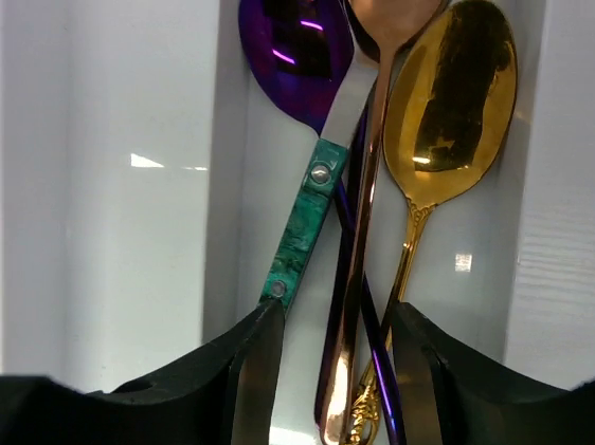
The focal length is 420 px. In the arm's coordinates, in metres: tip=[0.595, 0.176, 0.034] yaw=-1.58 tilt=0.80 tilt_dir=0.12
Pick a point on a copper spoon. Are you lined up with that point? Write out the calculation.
Copper spoon: pixel (355, 275)
Spot straight below the gripper: (339, 304)
Offset right in the picture ≈ 0.007 m
Offset up in the picture ≈ 0.011 m
Picture right, in the arm's axes = (cos(yaw), sin(yaw)) = (cos(-1.58), sin(-1.58)) = (-0.009, -1.000)
Picture up, in the arm's axes = (-sin(yaw), cos(yaw)) = (1.000, -0.009)
Move = offset right × picture right + offset up × picture up = 0.007 × (-0.009, -1.000) + 0.011 × (1.000, -0.009) = (0.011, -0.007) m
Goal = tip + move = (0.595, 0.176) + (0.011, -0.007) = (0.606, 0.169) m
Distance to move = √(0.011² + (-0.007)²) = 0.013 m
Lined up (within 0.02 m)? 0.013 < 0.02, so yes
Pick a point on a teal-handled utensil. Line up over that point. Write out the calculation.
Teal-handled utensil: pixel (301, 234)
Spot straight below the gripper: (339, 304)
Offset right in the picture ≈ -0.013 m
Offset up in the picture ≈ 0.027 m
Picture right, in the arm's axes = (cos(yaw), sin(yaw)) = (cos(-1.58), sin(-1.58)) = (-0.009, -1.000)
Picture up, in the arm's axes = (-sin(yaw), cos(yaw)) = (1.000, -0.009)
Move = offset right × picture right + offset up × picture up = -0.013 × (-0.009, -1.000) + 0.027 × (1.000, -0.009) = (0.027, 0.013) m
Goal = tip + move = (0.595, 0.176) + (0.027, 0.013) = (0.622, 0.189) m
Distance to move = √(0.027² + 0.013²) = 0.030 m
Lined up already (within 0.02 m)? 0.030 ≥ 0.02, so no
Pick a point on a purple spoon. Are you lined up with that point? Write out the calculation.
Purple spoon: pixel (291, 47)
Spot straight below the gripper: (339, 304)
Offset right in the picture ≈ -0.014 m
Offset up in the picture ≈ 0.091 m
Picture right, in the arm's axes = (cos(yaw), sin(yaw)) = (cos(-1.58), sin(-1.58)) = (-0.009, -1.000)
Picture up, in the arm's axes = (-sin(yaw), cos(yaw)) = (1.000, -0.009)
Move = offset right × picture right + offset up × picture up = -0.014 × (-0.009, -1.000) + 0.091 × (1.000, -0.009) = (0.091, 0.013) m
Goal = tip + move = (0.595, 0.176) + (0.091, 0.013) = (0.686, 0.189) m
Distance to move = √(0.091² + 0.013²) = 0.092 m
Lined up (within 0.02 m)? 0.092 ≥ 0.02, so no
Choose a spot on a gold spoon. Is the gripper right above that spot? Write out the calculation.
Gold spoon: pixel (450, 95)
Spot straight below the gripper: (339, 304)
Offset right in the picture ≈ 0.039 m
Offset up in the picture ≈ 0.071 m
Picture right, in the arm's axes = (cos(yaw), sin(yaw)) = (cos(-1.58), sin(-1.58)) = (-0.009, -1.000)
Picture up, in the arm's axes = (-sin(yaw), cos(yaw)) = (1.000, -0.009)
Move = offset right × picture right + offset up × picture up = 0.039 × (-0.009, -1.000) + 0.071 × (1.000, -0.009) = (0.071, -0.040) m
Goal = tip + move = (0.595, 0.176) + (0.071, -0.040) = (0.666, 0.136) m
Distance to move = √(0.071² + (-0.040)²) = 0.081 m
Lined up (within 0.02 m)? 0.081 ≥ 0.02, so no
